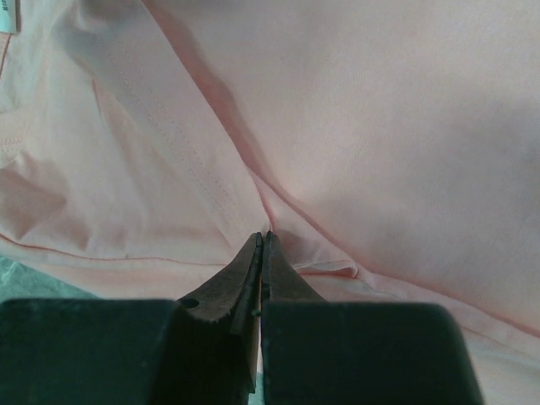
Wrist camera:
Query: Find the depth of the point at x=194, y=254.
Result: approx. 180 mm
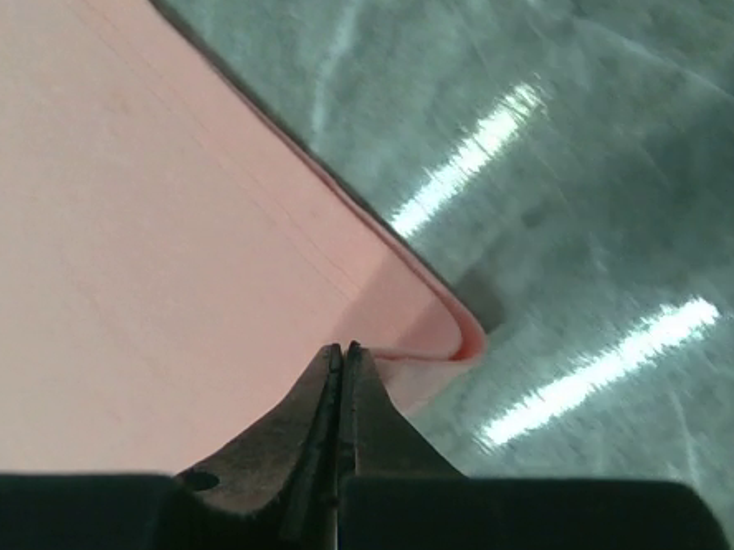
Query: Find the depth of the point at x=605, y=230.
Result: approx. 157 mm
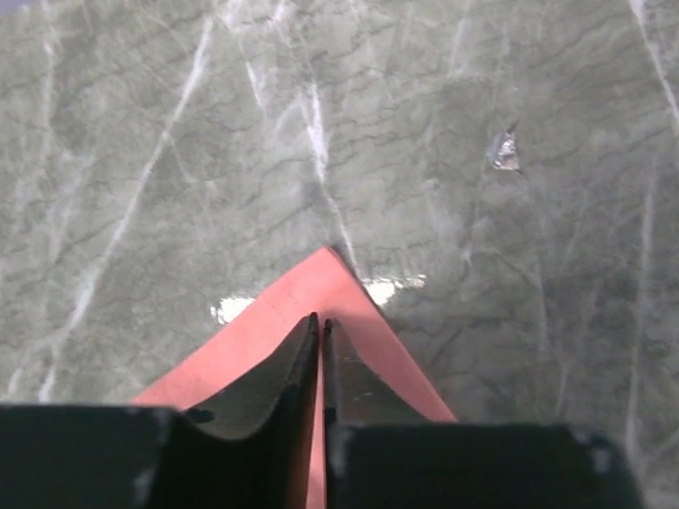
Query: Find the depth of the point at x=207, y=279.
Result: approx. 169 mm
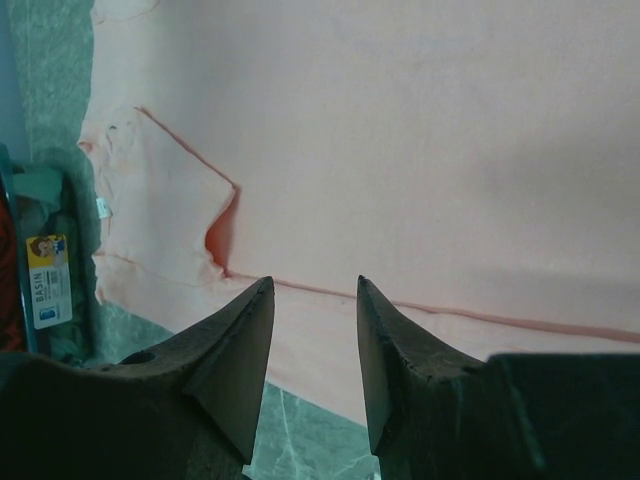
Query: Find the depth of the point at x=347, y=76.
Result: approx. 249 mm
